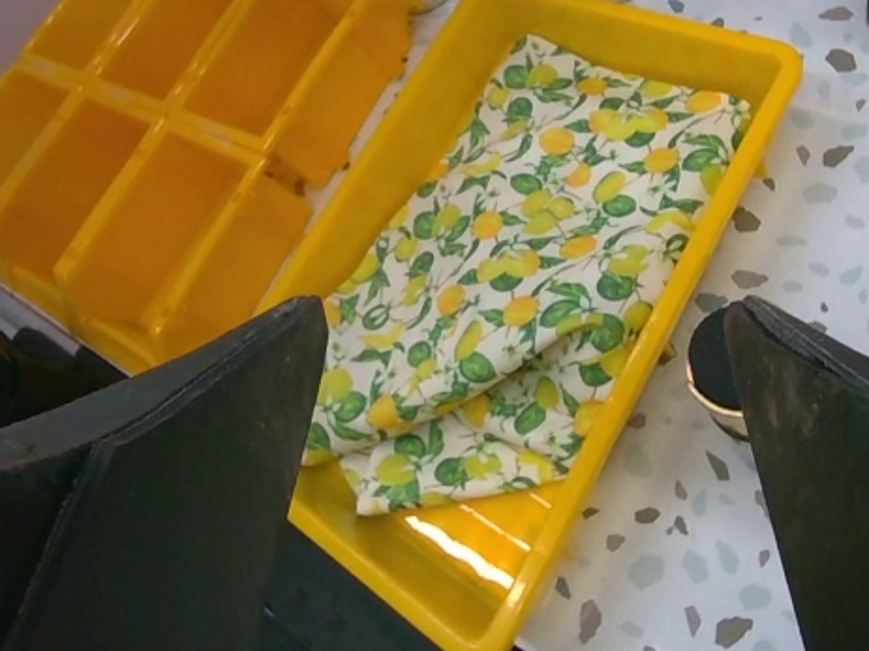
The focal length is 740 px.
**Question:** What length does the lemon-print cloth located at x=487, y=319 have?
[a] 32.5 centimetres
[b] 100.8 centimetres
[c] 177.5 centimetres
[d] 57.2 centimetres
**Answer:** a

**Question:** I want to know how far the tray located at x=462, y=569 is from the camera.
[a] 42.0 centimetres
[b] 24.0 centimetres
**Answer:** a

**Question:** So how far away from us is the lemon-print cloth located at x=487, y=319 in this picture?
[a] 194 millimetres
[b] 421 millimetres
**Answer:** b

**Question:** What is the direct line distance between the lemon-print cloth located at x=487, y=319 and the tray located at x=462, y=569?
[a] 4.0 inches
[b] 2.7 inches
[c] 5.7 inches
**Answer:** c

